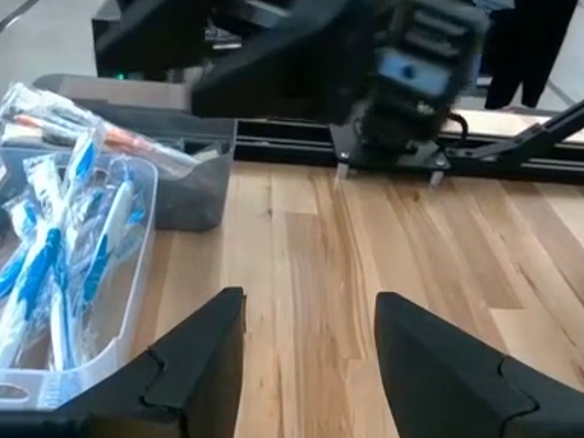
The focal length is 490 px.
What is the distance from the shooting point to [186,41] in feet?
0.731

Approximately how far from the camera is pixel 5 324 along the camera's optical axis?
28.2cm

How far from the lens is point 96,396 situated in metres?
0.062

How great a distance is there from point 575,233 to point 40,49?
3147mm

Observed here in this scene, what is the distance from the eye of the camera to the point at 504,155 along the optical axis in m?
0.568

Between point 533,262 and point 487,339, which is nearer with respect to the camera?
point 487,339

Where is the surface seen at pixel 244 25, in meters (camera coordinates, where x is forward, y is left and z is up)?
(0.233, 0.023, 0.091)

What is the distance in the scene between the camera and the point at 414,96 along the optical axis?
21.0 cm

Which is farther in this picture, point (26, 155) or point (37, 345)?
point (26, 155)

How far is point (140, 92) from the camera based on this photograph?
0.547 meters

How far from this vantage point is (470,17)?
0.610ft

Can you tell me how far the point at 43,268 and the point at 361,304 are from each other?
0.236m

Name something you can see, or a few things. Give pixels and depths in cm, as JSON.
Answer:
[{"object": "grey bin", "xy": [193, 195], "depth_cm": 41.8}]

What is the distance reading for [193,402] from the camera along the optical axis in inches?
2.38

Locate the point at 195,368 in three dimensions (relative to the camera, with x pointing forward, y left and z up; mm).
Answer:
(69, 14, -21)

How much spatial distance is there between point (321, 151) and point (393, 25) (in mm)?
351

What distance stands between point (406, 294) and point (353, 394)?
0.114m

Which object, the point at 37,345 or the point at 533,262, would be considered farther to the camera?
the point at 533,262
